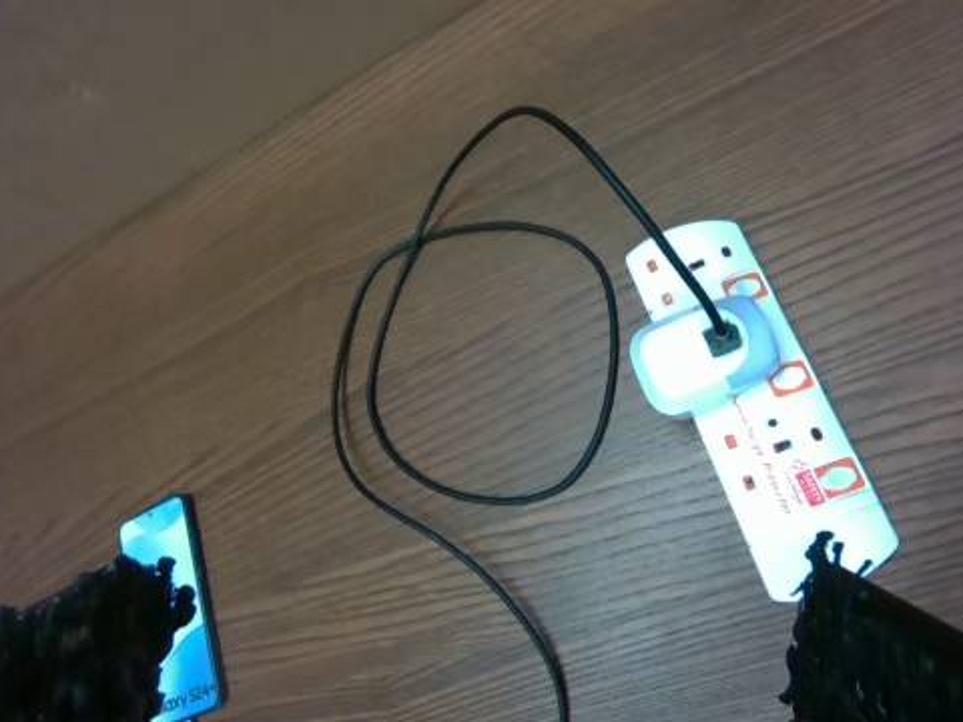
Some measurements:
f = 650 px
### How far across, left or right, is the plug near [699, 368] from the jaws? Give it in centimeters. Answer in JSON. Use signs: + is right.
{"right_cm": 10.2}

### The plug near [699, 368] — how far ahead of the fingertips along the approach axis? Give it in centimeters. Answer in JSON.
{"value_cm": 22.1}

